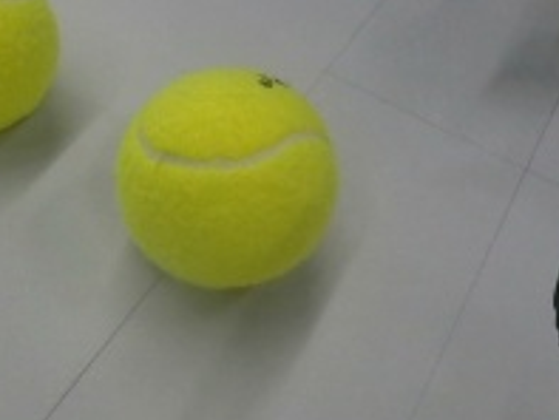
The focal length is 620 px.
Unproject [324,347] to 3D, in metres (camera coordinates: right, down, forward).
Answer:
(0.014, 0.045, 0.199)

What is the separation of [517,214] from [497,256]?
0.024m

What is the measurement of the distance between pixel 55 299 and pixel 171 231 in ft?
0.188

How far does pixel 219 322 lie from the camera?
0.199 meters

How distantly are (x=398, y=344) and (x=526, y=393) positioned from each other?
4.3 cm

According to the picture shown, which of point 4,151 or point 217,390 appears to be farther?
point 4,151

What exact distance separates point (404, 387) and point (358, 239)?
0.184 feet

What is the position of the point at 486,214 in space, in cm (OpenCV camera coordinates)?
(7.8, 0.2, 24.3)

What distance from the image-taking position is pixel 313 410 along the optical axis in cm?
18.6

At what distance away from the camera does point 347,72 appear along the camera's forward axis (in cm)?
27.9

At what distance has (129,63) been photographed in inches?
10.35

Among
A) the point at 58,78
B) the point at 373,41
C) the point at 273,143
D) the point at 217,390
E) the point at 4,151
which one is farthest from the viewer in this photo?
the point at 373,41

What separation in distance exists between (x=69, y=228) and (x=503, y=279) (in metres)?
0.155

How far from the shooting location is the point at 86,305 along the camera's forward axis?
0.639 feet

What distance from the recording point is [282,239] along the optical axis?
0.556 feet

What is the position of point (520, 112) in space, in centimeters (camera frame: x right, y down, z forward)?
(10.4, -4.2, 27.9)

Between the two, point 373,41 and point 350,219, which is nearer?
point 350,219

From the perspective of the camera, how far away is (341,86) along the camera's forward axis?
27.3cm

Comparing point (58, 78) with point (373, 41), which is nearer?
point (58, 78)

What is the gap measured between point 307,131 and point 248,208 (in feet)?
0.093

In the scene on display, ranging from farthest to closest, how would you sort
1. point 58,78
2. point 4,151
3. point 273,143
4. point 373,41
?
point 373,41 → point 58,78 → point 4,151 → point 273,143

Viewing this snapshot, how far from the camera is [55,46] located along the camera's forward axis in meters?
0.216

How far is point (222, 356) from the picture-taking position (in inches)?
7.55
